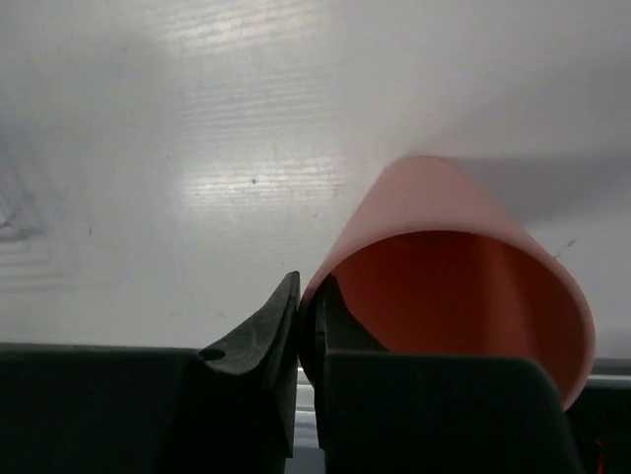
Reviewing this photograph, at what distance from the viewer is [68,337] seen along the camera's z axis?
352 millimetres

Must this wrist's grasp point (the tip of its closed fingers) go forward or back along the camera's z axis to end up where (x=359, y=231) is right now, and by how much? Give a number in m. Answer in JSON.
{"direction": "back", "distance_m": 0.032}

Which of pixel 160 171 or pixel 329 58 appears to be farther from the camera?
pixel 160 171

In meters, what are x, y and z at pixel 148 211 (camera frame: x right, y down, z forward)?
(-0.124, -0.016, 0.273)

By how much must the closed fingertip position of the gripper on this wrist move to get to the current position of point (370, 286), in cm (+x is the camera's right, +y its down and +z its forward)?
(2.8, 0.7, 3.8)

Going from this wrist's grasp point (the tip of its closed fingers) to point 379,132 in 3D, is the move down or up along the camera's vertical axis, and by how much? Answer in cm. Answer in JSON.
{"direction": "up", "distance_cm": 7.5}

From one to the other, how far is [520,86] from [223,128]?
0.544 feet

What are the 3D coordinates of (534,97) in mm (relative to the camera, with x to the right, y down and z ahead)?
(106, -69, 192)

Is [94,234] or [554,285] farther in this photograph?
[94,234]

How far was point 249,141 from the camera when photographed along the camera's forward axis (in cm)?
23.5

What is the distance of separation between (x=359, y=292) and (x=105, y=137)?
20.1 centimetres

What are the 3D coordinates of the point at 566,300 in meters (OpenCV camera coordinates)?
(0.073, 0.020, 0.115)

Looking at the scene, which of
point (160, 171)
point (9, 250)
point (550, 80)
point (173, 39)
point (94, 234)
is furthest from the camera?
point (9, 250)

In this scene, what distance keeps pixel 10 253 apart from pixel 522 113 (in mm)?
395

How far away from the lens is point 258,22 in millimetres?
206

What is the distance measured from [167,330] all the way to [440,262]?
9.15 inches

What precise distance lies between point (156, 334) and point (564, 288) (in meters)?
0.306

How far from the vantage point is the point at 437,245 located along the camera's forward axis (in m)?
0.216

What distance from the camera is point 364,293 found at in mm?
181

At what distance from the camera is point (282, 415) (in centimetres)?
7.5

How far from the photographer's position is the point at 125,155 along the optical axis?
0.847 ft

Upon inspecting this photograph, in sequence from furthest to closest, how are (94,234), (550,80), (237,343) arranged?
(94,234)
(550,80)
(237,343)

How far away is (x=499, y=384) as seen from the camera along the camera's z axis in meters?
0.031

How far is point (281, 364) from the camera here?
7.4 centimetres

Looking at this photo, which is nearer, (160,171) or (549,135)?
(549,135)

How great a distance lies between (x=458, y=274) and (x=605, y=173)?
9.7cm

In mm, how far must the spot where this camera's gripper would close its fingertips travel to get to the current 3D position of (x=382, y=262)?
69
